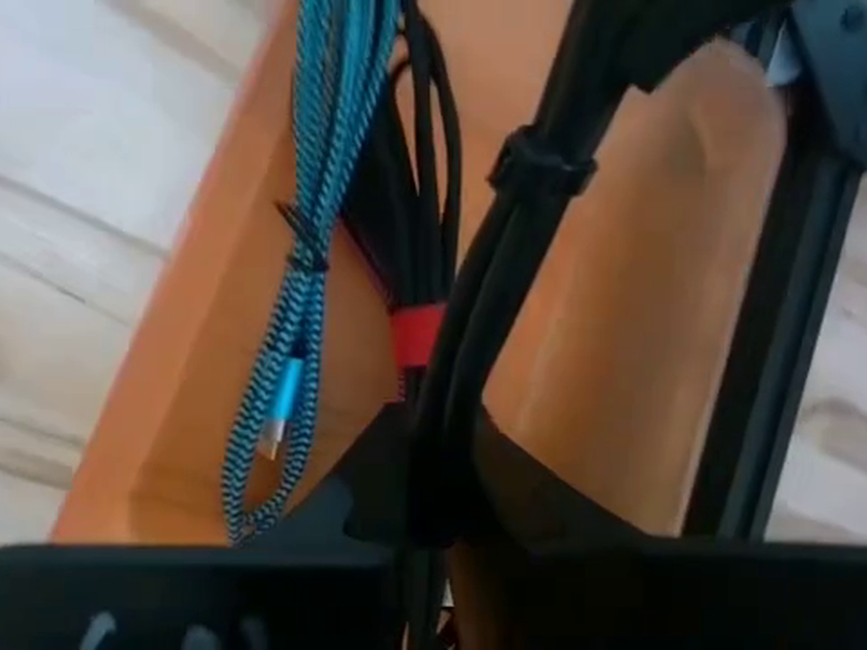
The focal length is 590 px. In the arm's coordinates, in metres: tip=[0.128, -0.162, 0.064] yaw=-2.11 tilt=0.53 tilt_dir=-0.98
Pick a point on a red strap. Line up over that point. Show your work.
Red strap: at (416, 322)
Spot straight below the gripper: (340, 413)
Gap right in the image: about 0.014 m
Gap up in the image: about 0.025 m
Image right, in the arm's axes = (cos(yaw), sin(yaw)) = (cos(-2.11), sin(-2.11)) = (-0.513, -0.858)
Image up, in the arm's axes = (-sin(yaw), cos(yaw)) = (0.858, -0.513)
Move = gap right * image right + gap up * image up = 0.014 * (-0.513, -0.858) + 0.025 * (0.858, -0.513) = (0.014, -0.025) m
New position = tip + move = (0.128, -0.162) + (0.014, -0.025) = (0.142, -0.187) m
Distance to move = sqrt(0.014^2 + (-0.025)^2) = 0.029 m
Lined up before the move (within 0.02 m)? 0.029 >= 0.02, so no
